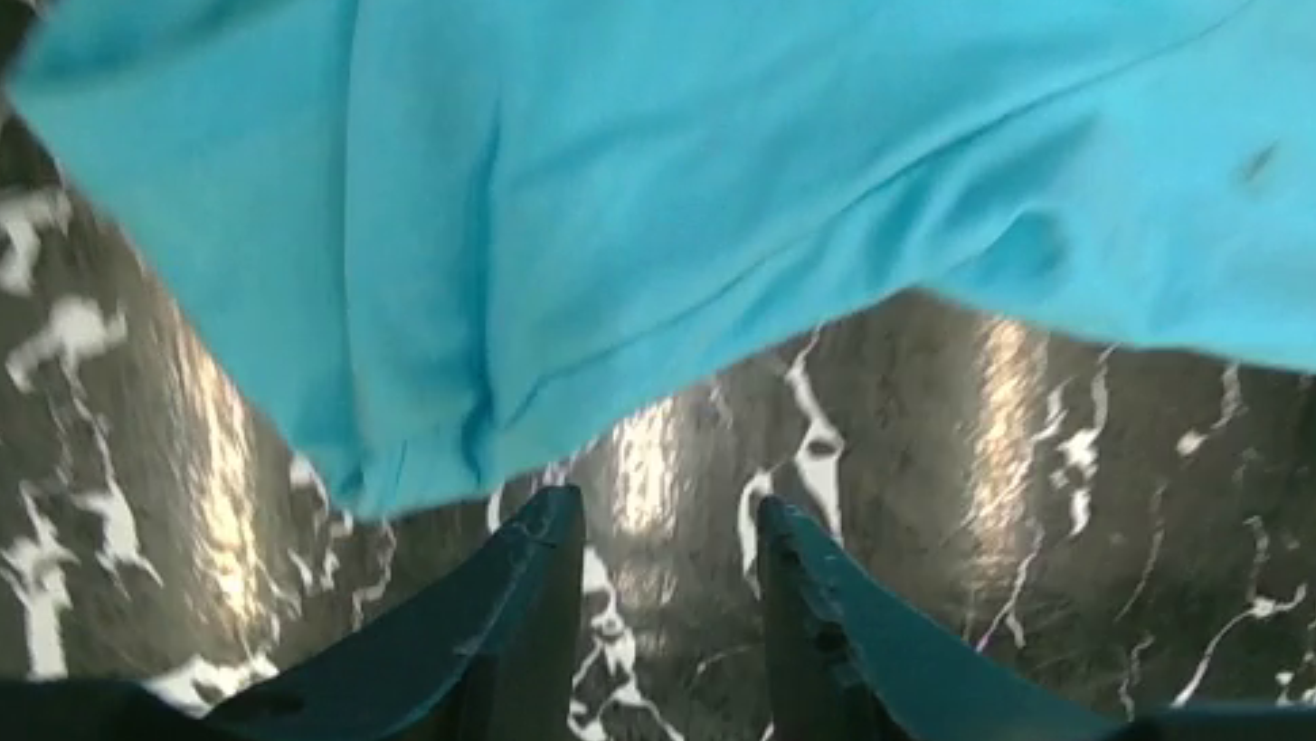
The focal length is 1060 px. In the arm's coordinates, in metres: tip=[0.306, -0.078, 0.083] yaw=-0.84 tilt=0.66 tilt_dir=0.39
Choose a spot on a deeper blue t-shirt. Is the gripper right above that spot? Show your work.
Deeper blue t-shirt: pixel (511, 69)
Going straight down, the gripper lands at: (589, 402)
Gap right in the picture ~ -0.015 m
Gap up in the picture ~ 0.063 m
Picture right, in the arm's axes = (cos(yaw), sin(yaw)) = (cos(-0.84), sin(-0.84)) = (0.667, -0.745)
Picture up, in the arm's axes = (-sin(yaw), cos(yaw)) = (0.745, 0.667)
Move = gap right * picture right + gap up * picture up = -0.015 * (0.667, -0.745) + 0.063 * (0.745, 0.667) = (0.037, 0.053) m
New position = tip + move = (0.306, -0.078) + (0.037, 0.053) = (0.343, -0.025) m
Length of the move = sqrt(0.037**2 + 0.053**2) = 0.065 m
Lined up (within 0.02 m)? 0.065 >= 0.02, so no
